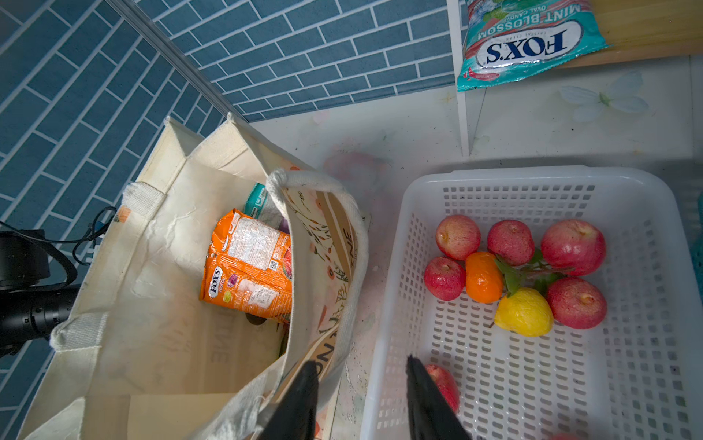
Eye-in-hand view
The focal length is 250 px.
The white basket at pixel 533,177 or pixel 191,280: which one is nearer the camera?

The closer one is the white basket at pixel 533,177.

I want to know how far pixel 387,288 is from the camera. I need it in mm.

I'd say 308 mm.

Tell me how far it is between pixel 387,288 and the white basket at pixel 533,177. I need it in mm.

Around 214 mm.

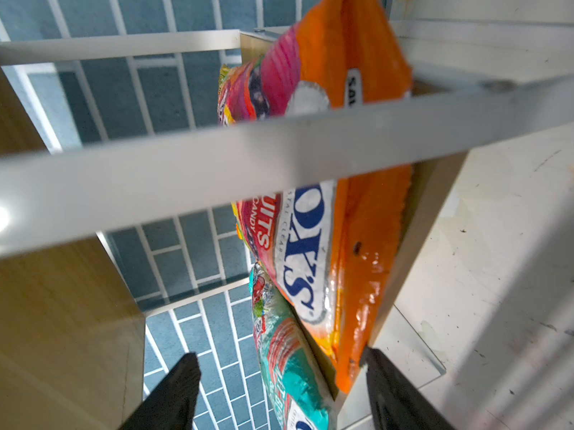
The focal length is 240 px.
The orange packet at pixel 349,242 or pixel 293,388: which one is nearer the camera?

The closer one is the orange packet at pixel 349,242.

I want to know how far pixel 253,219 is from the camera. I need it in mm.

I'd say 134 mm.

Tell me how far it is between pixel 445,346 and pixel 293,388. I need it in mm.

Around 206 mm.

